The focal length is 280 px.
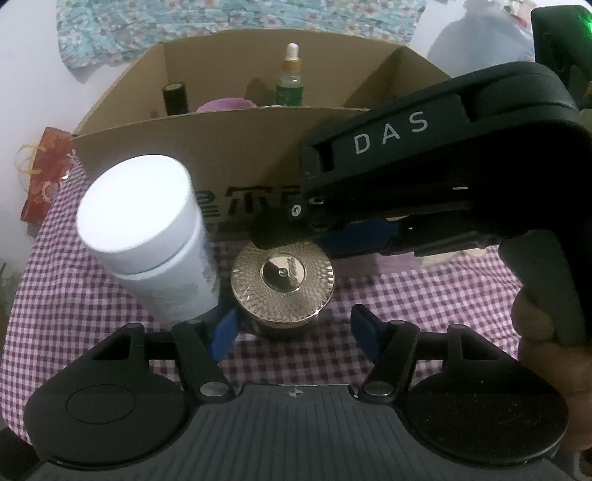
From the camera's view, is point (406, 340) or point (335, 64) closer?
point (406, 340)

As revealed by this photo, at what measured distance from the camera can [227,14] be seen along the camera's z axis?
0.617 meters

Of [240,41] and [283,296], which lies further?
[240,41]

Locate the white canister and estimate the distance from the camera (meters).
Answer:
[147,229], 0.085 meters

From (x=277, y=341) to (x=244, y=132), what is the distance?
0.125 meters

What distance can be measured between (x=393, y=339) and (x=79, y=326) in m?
0.209

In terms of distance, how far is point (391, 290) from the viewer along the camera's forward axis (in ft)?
0.647

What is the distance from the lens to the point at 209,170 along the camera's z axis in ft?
0.488

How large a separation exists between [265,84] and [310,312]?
293 mm

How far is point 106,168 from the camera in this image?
0.127m

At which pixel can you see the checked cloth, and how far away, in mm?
(110, 296), 172 mm

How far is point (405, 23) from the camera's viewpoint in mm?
664

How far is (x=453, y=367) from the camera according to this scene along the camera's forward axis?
0.212 ft

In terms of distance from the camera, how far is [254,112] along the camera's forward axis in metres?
0.123

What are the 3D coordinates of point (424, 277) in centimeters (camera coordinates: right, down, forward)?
(10.3, 2.7, 20.6)

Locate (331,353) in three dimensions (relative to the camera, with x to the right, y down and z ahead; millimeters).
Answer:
(22, 70, 167)

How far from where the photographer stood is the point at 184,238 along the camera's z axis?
0.099 meters

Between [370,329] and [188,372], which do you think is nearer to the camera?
[188,372]

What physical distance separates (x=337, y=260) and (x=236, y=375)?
0.355ft
